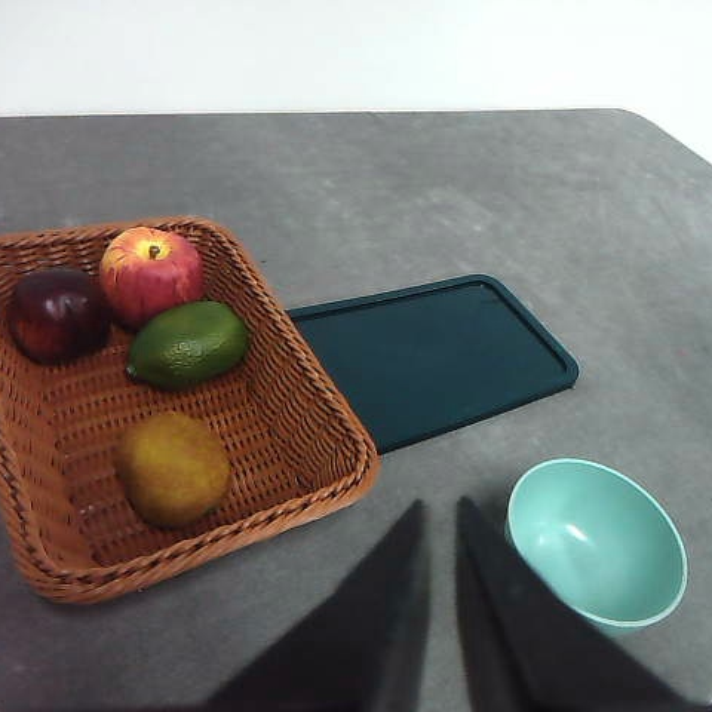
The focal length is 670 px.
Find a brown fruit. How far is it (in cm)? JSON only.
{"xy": [172, 467], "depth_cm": 38.4}
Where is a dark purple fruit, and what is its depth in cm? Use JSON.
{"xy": [57, 313], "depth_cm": 43.9}
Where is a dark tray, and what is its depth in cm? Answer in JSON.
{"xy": [429, 356], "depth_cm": 59.2}
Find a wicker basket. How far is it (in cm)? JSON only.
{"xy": [309, 447], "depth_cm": 45.0}
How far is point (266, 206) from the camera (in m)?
0.701
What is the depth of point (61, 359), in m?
0.460
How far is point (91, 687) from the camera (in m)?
0.342
